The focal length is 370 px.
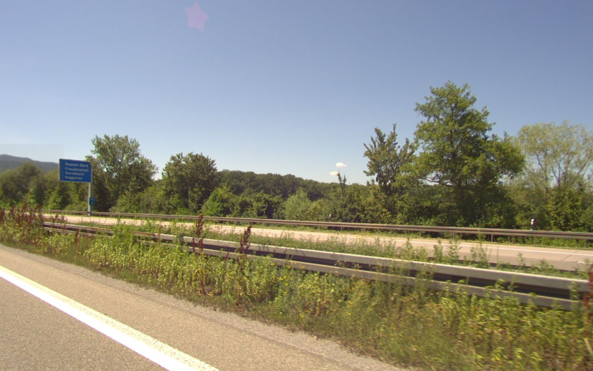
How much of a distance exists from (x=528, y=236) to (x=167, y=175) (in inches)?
1607

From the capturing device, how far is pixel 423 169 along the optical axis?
25208 millimetres

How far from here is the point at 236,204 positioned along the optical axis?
1560 inches

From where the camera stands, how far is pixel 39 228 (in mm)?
13207

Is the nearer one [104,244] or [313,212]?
[104,244]

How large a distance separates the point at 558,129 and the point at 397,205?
11.9 m

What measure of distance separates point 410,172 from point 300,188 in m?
14.1

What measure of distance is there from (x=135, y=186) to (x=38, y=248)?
51.3 metres

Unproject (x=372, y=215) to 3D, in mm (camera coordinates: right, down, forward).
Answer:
(5619, 2162, 28190)

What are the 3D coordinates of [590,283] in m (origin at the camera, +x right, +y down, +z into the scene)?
(2.66, 0.87, 3.53)

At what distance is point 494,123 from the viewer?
84.0 feet

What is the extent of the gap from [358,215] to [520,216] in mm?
11037

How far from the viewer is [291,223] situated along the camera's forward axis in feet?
101

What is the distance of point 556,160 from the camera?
25523 millimetres

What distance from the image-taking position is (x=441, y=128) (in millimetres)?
24568

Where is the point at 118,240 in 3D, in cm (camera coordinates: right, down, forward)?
(-451, 134, 916)

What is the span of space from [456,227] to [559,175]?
1011cm

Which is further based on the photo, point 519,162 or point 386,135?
point 386,135

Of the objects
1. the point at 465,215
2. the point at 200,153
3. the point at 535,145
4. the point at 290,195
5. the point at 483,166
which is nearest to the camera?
the point at 483,166

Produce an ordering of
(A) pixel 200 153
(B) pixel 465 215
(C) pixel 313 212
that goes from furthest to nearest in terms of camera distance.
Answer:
(A) pixel 200 153 → (C) pixel 313 212 → (B) pixel 465 215

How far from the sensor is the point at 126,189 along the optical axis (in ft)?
195

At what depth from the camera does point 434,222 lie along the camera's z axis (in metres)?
24.7

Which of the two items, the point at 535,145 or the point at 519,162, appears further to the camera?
the point at 535,145
